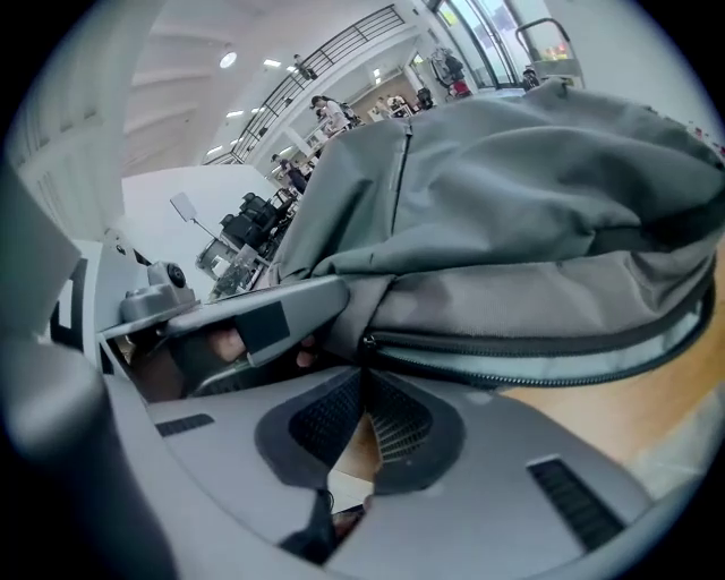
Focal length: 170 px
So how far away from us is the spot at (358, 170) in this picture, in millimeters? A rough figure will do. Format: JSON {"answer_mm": 210}
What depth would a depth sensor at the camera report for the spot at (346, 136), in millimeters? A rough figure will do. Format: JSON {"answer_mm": 214}
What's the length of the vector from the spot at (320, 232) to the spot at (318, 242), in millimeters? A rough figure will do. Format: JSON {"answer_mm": 13}
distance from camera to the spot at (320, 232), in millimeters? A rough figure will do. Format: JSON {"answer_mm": 206}
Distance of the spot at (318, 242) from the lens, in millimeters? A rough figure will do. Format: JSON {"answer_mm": 206}
